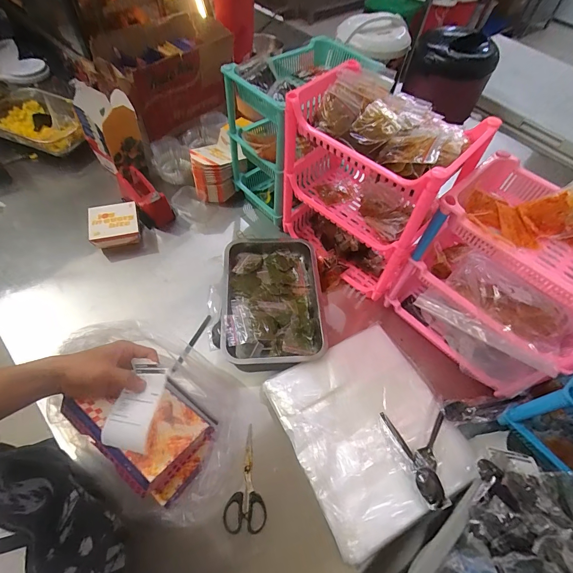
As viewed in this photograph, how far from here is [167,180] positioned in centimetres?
94.3

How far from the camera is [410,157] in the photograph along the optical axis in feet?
1.65

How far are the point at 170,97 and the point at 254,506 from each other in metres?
1.09

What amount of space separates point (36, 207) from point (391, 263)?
93.9cm

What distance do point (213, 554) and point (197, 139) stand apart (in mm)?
1040

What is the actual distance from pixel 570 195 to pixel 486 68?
75.6 cm

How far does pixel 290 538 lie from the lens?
61.7cm

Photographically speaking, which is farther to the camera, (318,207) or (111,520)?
(318,207)

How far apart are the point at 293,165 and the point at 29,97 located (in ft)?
3.26

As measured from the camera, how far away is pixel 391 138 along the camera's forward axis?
0.56 metres

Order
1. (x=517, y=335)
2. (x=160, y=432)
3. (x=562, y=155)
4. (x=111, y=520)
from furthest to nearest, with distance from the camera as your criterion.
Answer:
(x=562, y=155)
(x=517, y=335)
(x=160, y=432)
(x=111, y=520)

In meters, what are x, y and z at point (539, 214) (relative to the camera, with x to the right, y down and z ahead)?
(0.405, -0.116, 0.527)

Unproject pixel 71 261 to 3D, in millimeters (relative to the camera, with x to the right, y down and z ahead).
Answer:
(-521, -61, 797)

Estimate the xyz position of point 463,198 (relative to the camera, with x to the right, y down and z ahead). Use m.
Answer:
(0.295, -0.147, 0.549)

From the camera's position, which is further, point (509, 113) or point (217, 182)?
point (509, 113)

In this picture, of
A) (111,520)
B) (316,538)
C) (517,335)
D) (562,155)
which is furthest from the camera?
(562,155)

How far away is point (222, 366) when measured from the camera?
0.67 metres

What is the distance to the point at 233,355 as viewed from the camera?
0.64 metres

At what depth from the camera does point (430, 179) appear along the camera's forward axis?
45.4cm

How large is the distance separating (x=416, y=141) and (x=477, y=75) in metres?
0.75

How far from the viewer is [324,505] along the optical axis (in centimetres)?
52.6

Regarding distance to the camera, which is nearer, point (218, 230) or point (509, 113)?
point (218, 230)

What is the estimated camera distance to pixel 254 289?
0.74 m
